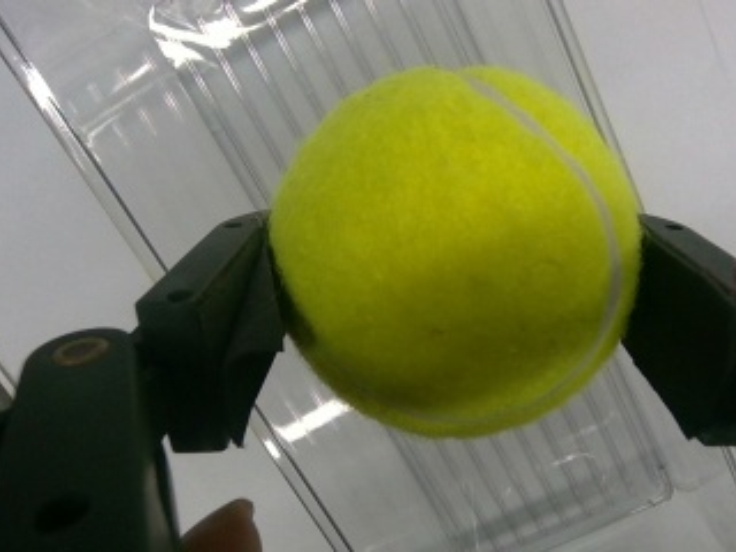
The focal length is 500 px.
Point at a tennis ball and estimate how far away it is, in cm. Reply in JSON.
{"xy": [454, 244], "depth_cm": 7.9}
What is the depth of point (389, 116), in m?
0.086
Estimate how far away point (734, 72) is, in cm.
16.6
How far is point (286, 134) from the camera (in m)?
0.167
